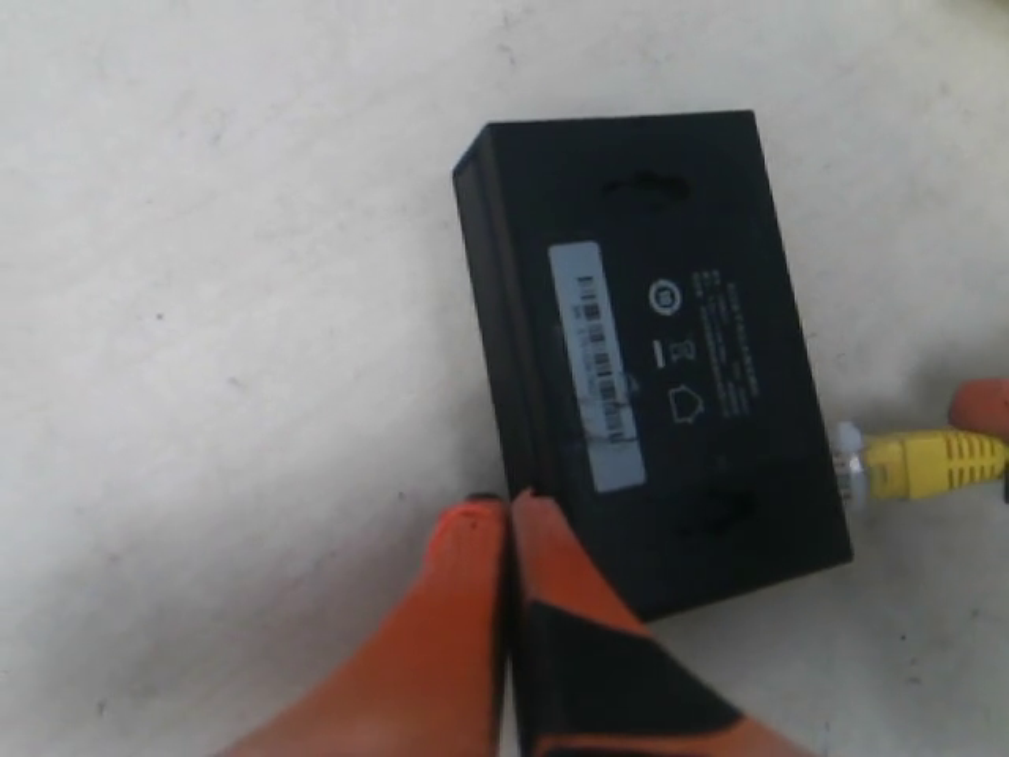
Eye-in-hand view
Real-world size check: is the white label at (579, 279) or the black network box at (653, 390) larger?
The black network box
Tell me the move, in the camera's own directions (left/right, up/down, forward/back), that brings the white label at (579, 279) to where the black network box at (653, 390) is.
12 mm right, 18 mm down and 1 mm forward
